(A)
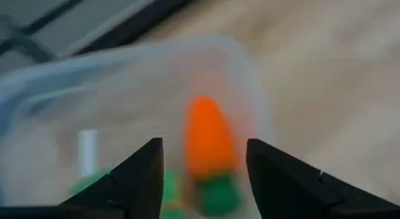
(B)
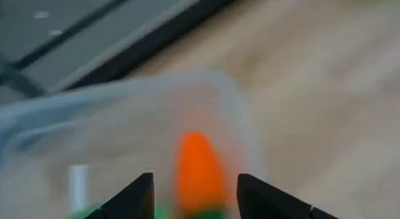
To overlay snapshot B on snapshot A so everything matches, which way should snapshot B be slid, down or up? up
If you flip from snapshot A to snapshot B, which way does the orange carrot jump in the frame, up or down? down
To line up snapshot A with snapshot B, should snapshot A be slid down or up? down
